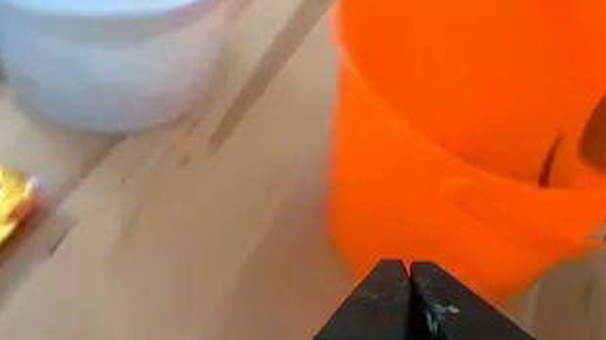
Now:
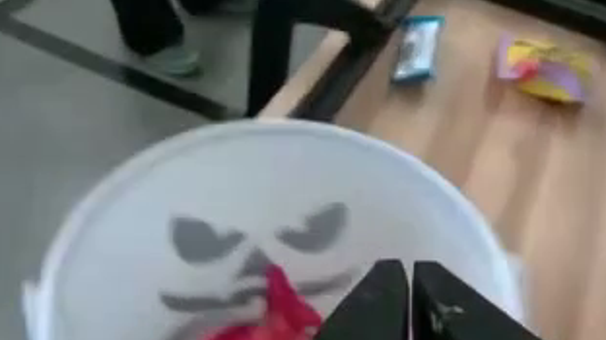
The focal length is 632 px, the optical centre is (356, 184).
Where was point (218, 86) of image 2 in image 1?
out of view
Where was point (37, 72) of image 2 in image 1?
out of view
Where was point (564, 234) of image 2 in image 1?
out of view
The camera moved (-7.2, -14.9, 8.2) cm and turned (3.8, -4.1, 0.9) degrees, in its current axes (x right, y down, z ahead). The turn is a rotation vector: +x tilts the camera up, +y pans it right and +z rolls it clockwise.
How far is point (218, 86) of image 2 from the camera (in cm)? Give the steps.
Match in image 1: out of view, so can't triangulate
Depth by eye ≈ 173.4 cm
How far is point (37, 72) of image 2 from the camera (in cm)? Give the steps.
Match in image 1: out of view, so can't triangulate
Depth by eye ≈ 167.5 cm
